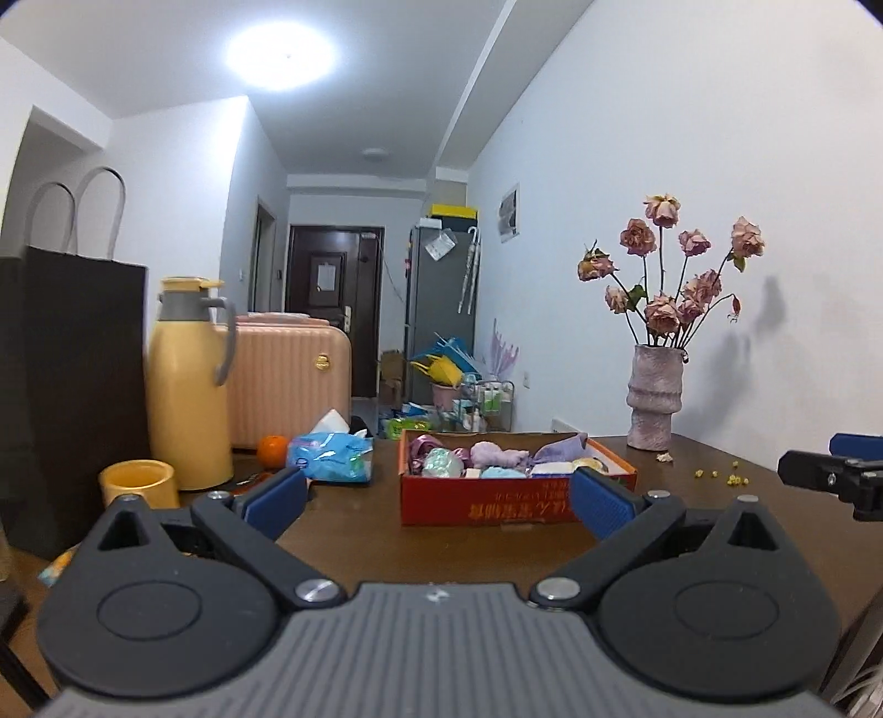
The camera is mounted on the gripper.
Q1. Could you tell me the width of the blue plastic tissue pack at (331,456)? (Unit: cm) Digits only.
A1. 8.0

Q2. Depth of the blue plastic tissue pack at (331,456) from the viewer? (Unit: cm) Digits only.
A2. 60.9

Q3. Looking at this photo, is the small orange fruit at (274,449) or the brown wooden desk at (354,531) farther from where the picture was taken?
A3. small orange fruit

